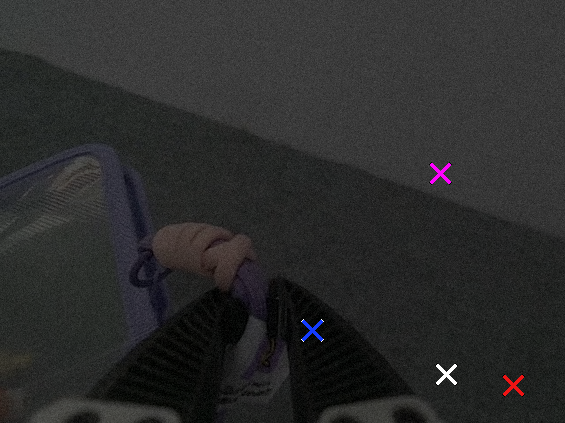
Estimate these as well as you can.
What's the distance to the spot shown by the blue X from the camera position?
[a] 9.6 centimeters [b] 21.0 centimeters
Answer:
[a] 9.6 centimeters
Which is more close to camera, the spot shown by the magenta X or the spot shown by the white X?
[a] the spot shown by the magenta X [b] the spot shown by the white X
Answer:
[b] the spot shown by the white X
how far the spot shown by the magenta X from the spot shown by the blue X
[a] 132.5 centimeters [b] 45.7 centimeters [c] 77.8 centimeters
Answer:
[b] 45.7 centimeters
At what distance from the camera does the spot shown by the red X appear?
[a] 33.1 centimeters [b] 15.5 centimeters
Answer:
[a] 33.1 centimeters
